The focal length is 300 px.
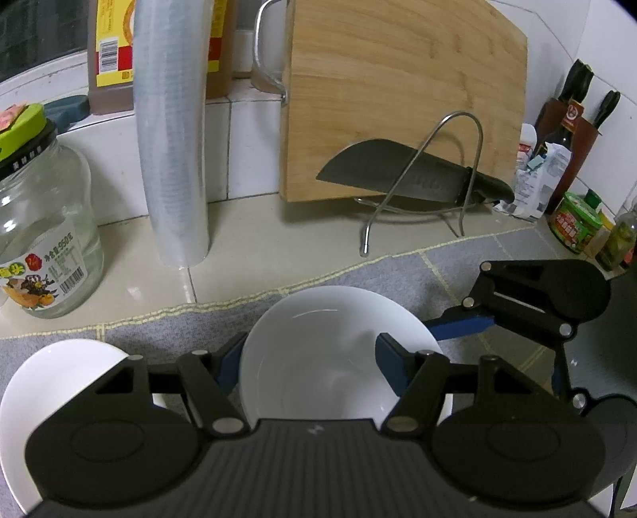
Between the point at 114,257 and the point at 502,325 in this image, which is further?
the point at 114,257

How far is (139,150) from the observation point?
15.5 cm

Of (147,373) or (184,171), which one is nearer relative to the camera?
(147,373)

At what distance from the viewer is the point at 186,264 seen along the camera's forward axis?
9.05 inches

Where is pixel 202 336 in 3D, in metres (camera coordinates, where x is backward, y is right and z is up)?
(-0.190, -0.078, -0.047)

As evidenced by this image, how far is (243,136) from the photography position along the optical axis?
256mm

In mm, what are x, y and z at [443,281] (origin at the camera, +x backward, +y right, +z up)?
(-274, 126, -13)

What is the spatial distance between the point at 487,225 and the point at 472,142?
14.0 centimetres

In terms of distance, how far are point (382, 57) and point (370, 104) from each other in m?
0.04

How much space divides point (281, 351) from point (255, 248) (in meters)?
0.12

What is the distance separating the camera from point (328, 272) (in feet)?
0.84

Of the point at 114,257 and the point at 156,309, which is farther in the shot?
the point at 114,257

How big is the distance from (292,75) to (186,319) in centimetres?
18.6

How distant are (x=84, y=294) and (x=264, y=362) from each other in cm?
16.0

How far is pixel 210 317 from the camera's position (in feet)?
0.66

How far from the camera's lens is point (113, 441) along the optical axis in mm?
44

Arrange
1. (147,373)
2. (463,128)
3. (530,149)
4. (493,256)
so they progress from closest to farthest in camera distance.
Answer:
1. (147,373)
2. (463,128)
3. (493,256)
4. (530,149)

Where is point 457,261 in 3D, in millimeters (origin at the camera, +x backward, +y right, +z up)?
(-300, 156, 7)

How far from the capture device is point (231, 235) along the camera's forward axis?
266 mm

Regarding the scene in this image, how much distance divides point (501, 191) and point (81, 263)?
441mm

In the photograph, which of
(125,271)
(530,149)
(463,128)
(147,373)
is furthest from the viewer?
(530,149)

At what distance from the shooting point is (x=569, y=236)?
397mm

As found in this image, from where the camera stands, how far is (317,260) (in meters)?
0.26
